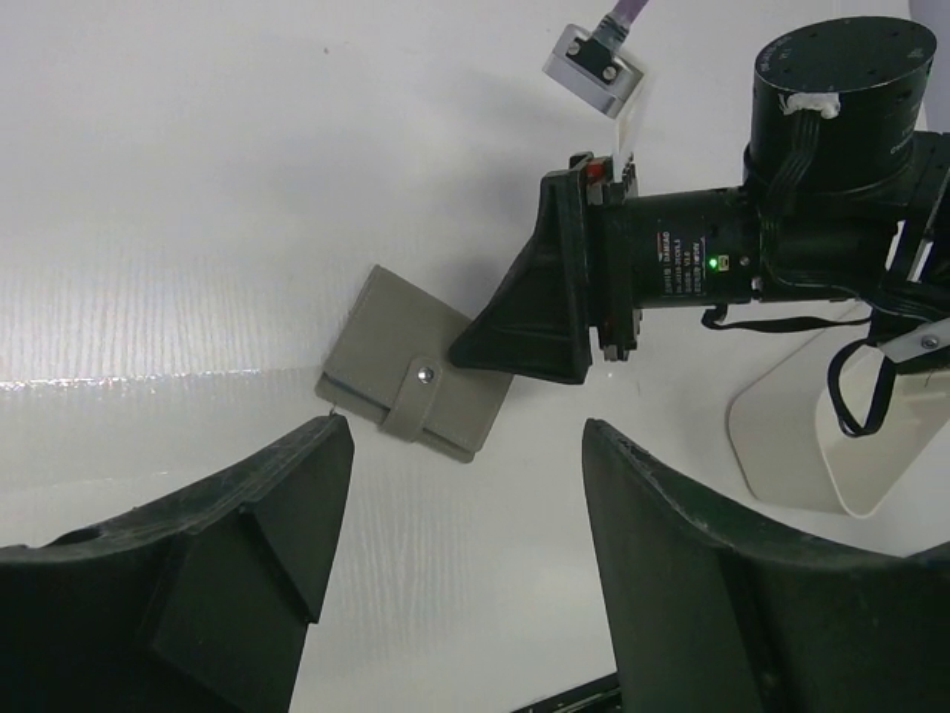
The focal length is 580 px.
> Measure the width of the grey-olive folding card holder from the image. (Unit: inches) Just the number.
4.3
